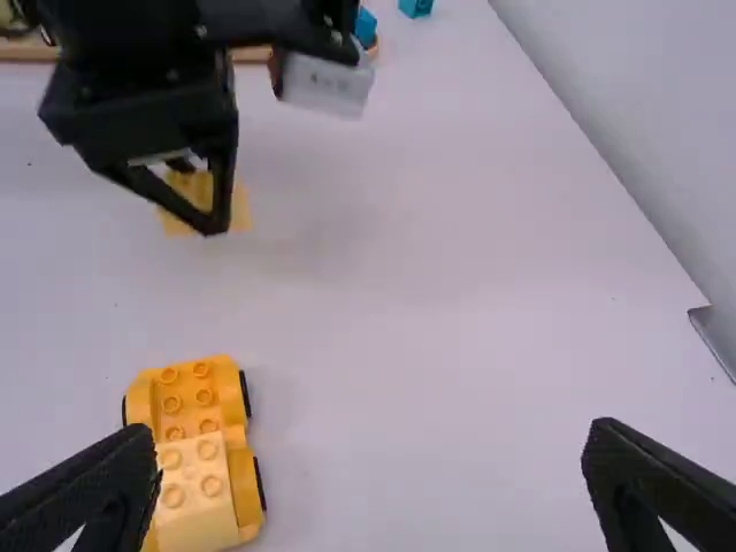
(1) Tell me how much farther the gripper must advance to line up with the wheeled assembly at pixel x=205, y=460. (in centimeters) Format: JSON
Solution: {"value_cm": 8}
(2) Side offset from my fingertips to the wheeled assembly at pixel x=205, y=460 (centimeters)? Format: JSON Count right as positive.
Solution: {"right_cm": -8}
